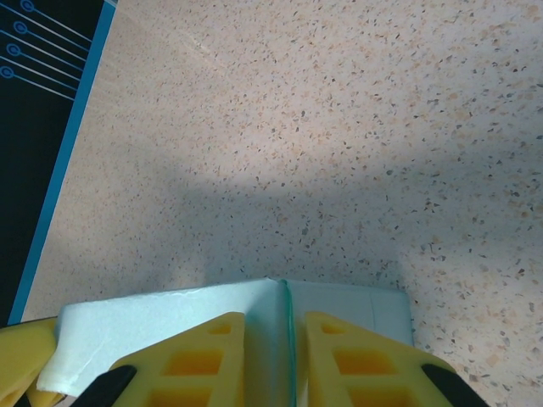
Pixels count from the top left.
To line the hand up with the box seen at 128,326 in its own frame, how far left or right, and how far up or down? Move 6.0 centimeters to the left and 3.0 centimeters down.
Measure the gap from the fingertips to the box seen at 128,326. Around 7.3 centimeters to the box seen at 128,326.
